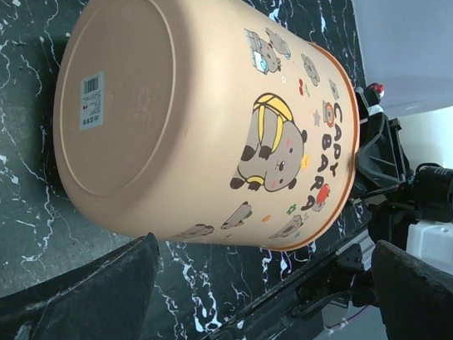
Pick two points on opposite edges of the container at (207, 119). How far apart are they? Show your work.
True size ≈ 28.7 cm
Opposite edges: (55, 105), (357, 131)
Size in pixels = sqrt((357 - 55)^2 + (131 - 105)^2) = 303 px
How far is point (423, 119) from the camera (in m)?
0.565
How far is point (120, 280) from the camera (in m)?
0.111
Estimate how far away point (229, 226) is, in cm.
29.5
